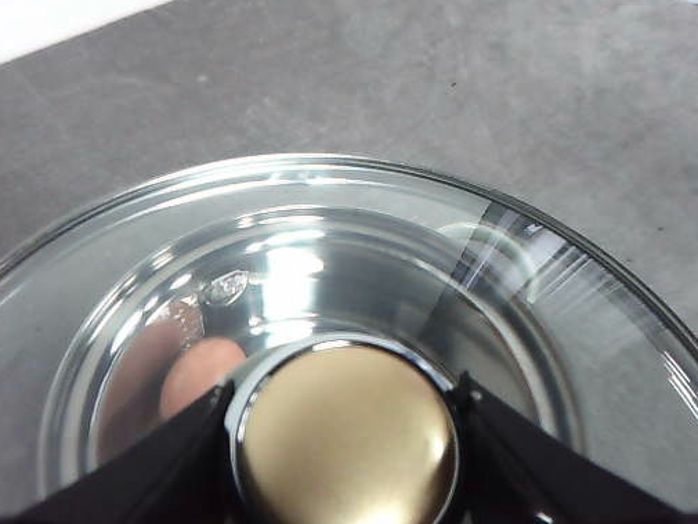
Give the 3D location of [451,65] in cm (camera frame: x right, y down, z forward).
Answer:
(10.9, -20.9, 67.3)

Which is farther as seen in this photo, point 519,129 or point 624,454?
point 519,129

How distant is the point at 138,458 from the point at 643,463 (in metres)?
0.362

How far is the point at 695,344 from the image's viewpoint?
0.183 m

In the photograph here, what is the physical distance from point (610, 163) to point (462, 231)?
0.458 metres

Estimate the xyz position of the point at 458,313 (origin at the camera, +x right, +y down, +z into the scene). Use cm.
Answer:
(3.5, 1.6, 20.1)

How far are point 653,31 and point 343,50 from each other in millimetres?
373

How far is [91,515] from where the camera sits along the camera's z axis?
79 mm

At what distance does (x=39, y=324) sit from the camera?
18.0 cm

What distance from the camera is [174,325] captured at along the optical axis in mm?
192

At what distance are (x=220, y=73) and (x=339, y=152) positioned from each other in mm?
156

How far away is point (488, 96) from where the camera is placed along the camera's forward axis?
64.8 cm

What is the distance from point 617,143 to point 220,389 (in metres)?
0.594

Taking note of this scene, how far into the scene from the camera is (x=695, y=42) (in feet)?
2.432

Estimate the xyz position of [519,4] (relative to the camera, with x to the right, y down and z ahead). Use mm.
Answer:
(203, -307, 759)

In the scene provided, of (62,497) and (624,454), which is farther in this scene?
(624,454)

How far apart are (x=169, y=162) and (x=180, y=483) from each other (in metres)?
0.492

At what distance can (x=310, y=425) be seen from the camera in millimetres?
104

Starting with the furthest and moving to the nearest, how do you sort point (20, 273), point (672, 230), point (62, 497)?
point (672, 230) → point (20, 273) → point (62, 497)

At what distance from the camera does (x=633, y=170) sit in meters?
0.600

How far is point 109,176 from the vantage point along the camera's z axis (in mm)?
535

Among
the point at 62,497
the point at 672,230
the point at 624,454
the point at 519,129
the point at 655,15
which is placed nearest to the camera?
the point at 62,497

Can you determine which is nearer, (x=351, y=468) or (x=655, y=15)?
(x=351, y=468)
